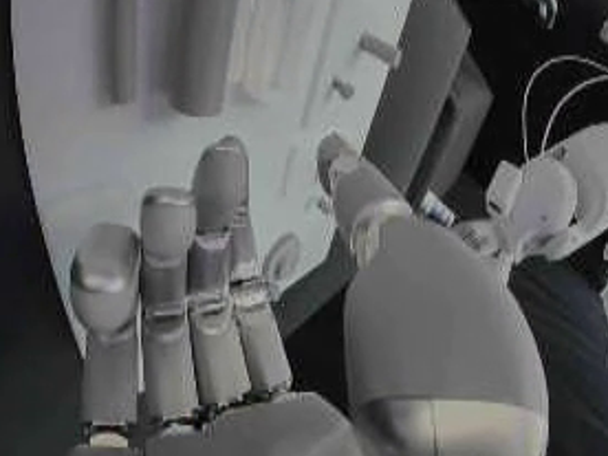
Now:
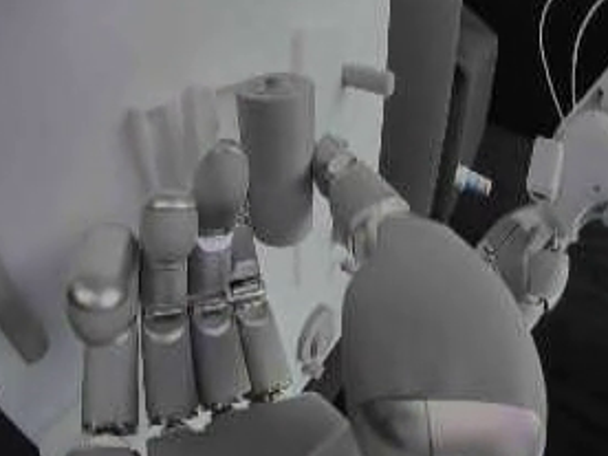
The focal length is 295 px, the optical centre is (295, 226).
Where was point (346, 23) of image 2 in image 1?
[374, 3]
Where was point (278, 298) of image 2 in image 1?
[263, 202]
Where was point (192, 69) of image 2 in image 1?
out of view
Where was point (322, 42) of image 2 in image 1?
[353, 7]
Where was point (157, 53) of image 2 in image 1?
out of view
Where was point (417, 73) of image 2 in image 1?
[415, 80]
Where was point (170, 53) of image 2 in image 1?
out of view
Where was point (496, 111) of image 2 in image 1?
[474, 164]
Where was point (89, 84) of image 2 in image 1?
out of view
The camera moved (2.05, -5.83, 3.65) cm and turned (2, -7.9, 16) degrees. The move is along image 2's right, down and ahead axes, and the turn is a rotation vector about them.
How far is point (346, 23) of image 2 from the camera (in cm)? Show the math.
Match in image 1: (374, 3)
Lens distortion: too large to triangulate
Estimated depth ≈ 23.0 cm
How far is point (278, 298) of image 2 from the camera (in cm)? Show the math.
Match in image 1: (263, 202)
Lens distortion: too large to triangulate
Estimated depth ≈ 26.7 cm
